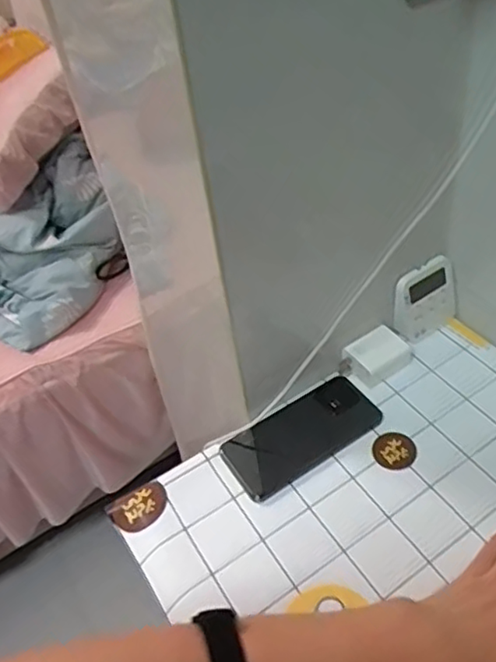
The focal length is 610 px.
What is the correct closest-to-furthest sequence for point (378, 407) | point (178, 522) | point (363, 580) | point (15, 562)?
point (363, 580), point (178, 522), point (378, 407), point (15, 562)

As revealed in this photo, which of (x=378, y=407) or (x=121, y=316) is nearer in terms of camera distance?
(x=378, y=407)

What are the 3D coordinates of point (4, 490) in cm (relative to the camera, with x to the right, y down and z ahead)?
(-42.6, 27.7, 111.6)

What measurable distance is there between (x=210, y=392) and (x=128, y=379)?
260mm

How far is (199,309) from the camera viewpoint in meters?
1.192

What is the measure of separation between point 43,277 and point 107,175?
0.732 feet

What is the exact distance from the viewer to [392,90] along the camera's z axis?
0.553 metres

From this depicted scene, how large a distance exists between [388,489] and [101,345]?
0.656 m

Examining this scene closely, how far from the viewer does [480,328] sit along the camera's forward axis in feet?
2.167

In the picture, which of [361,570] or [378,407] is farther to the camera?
[378,407]

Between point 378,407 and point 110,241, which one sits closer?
point 378,407

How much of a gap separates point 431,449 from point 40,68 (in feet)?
3.283

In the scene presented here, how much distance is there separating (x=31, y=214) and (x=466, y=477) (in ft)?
3.043

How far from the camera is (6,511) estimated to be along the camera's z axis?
1143 mm

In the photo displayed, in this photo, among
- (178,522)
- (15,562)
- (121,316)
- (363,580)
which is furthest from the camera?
(15,562)

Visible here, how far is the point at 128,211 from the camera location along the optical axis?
49.49 inches

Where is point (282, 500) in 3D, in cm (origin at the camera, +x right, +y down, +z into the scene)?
(3.1, 15.0, 54.9)

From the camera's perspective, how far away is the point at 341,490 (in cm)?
54.9

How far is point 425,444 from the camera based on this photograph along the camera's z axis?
0.572 metres

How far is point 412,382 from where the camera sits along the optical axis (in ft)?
2.046

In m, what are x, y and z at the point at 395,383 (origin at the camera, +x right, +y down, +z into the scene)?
(0.153, 0.054, 0.624)

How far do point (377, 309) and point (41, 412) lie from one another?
662 millimetres

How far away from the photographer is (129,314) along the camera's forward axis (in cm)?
108.4
